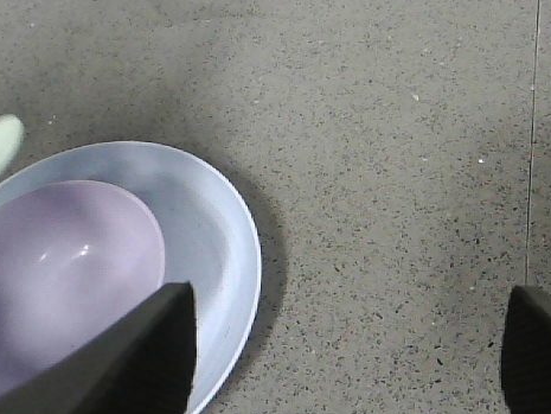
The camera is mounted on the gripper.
**Question:** Sliding the spoon at pixel 0,137 straight sideways out of the frame, which way is the longer trip, right or left? Answer in JSON.
**Answer:** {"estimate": "right"}

**Question:** Would a gripper entering from the left border of the photo reach the lavender bowl at pixel 71,253 sooner than one entering from the right border? Answer in JSON.
**Answer:** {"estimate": "yes"}

**Question:** On a round trip from its current spot to the spoon at pixel 0,137 and back, does the gripper's outbound leg head left in the camera view? Answer in JSON.
**Answer:** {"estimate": "yes"}

